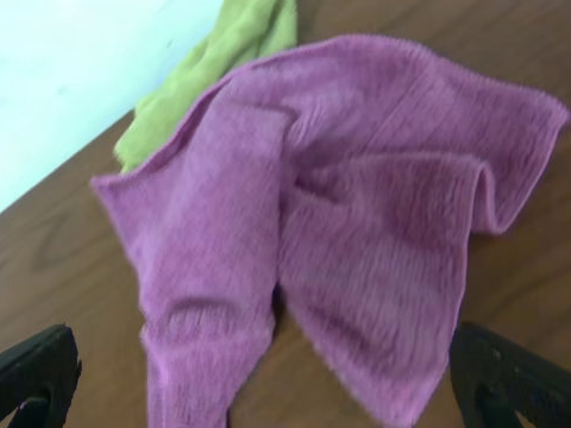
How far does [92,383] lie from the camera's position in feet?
0.752

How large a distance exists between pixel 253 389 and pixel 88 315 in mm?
135

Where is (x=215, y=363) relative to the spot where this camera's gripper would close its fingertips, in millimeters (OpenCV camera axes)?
(-27, 37, 89)

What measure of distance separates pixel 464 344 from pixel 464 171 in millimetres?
96

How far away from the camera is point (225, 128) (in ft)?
0.622

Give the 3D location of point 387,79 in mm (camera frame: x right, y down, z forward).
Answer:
(53, -71, 207)

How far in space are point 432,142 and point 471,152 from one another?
0.059 feet

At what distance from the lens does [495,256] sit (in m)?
0.171

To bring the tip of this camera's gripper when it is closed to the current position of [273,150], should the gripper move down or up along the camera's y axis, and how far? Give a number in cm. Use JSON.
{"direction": "up", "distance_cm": 6.4}

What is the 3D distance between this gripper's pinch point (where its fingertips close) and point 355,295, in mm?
81

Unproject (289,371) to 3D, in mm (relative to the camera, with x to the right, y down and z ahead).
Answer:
(2, 76, 186)

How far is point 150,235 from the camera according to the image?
0.667ft

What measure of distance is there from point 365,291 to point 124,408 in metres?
0.154

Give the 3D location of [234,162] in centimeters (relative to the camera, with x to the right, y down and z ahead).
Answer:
(-2.4, -2.4, 18.2)

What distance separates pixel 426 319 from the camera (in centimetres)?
15.7

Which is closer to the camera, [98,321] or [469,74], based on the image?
[469,74]

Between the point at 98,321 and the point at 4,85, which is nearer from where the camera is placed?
the point at 98,321

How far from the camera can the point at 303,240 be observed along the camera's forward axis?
183 millimetres

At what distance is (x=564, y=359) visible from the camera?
148mm

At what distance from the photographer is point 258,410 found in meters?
0.184

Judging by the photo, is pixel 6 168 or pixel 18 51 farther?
pixel 6 168

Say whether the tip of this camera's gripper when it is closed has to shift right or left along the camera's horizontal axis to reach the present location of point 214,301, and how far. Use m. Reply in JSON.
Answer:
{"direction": "left", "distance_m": 0.027}

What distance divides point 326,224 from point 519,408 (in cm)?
11.6

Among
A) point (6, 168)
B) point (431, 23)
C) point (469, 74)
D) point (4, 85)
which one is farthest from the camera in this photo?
point (6, 168)

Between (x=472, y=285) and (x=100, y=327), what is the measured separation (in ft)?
0.716

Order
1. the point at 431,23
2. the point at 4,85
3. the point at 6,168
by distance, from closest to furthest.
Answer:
the point at 431,23 < the point at 4,85 < the point at 6,168

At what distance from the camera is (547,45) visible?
20.1 centimetres
